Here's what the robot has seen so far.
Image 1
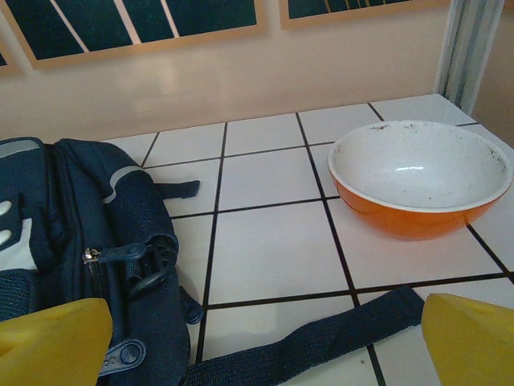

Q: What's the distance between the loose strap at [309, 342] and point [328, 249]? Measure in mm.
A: Straight line: 79 mm.
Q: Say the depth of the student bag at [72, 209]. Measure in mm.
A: The camera is 243 mm from the student bag at [72, 209].
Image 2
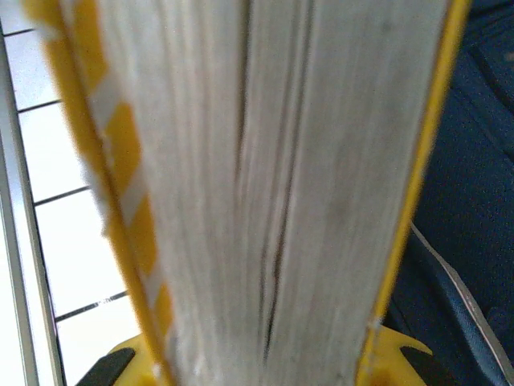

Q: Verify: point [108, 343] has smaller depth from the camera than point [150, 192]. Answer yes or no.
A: No.
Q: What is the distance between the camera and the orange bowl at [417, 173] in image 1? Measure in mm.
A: 258 mm.
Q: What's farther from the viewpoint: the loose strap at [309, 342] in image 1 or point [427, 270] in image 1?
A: Point [427, 270] in image 1.
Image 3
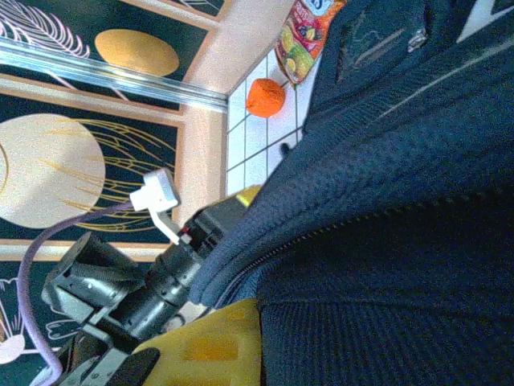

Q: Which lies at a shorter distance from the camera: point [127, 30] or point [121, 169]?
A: Point [127, 30], I think.
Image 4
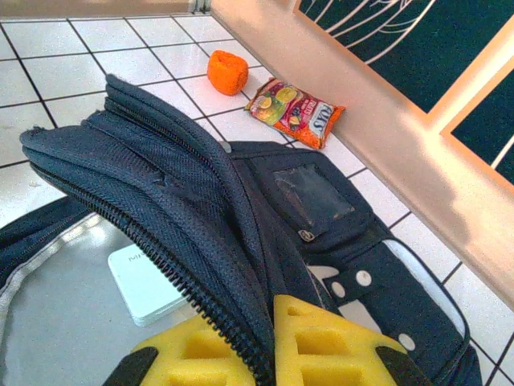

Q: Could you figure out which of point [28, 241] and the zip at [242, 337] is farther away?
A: Point [28, 241] is deeper.
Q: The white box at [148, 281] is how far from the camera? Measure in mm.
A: That's 264 mm.
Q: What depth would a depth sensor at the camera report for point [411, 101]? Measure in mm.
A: I'd say 484 mm.
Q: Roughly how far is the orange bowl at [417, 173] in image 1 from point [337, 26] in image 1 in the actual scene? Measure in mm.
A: About 263 mm.
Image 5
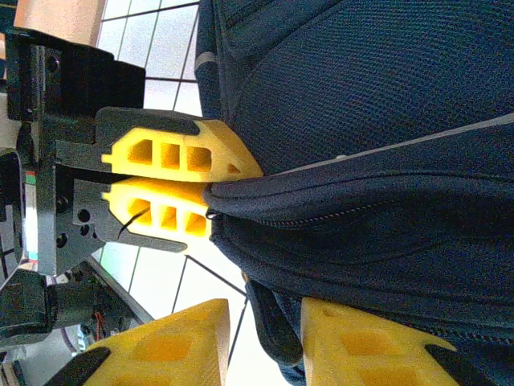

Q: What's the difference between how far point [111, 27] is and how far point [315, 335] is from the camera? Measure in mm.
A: Looks like 492 mm.
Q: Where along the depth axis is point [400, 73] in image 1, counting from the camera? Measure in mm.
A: That's 456 mm.
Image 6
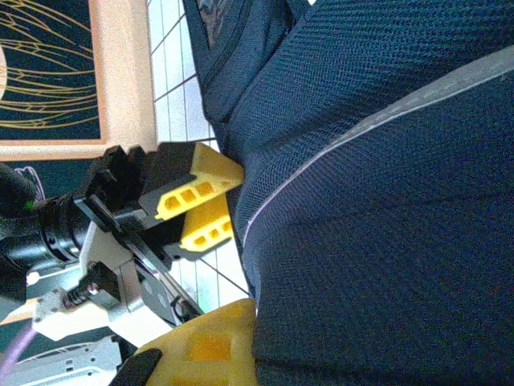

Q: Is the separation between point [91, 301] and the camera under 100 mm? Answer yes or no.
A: No.
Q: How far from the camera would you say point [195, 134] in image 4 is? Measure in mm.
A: Approximately 87 mm.
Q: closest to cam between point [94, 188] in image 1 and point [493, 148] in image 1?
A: Point [493, 148] in image 1 is closest.
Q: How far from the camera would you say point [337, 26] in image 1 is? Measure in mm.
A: The depth is 419 mm.
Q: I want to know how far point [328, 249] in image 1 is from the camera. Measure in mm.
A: The depth is 240 mm.
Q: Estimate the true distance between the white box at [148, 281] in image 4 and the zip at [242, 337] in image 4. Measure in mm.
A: They're about 226 mm apart.
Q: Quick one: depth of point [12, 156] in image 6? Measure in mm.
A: Depth: 659 mm.
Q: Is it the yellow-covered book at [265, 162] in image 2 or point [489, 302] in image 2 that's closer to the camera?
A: Going with the yellow-covered book at [265, 162] in image 2.
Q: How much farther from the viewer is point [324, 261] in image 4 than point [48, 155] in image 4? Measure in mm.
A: Point [324, 261] in image 4 is farther by 282 mm.
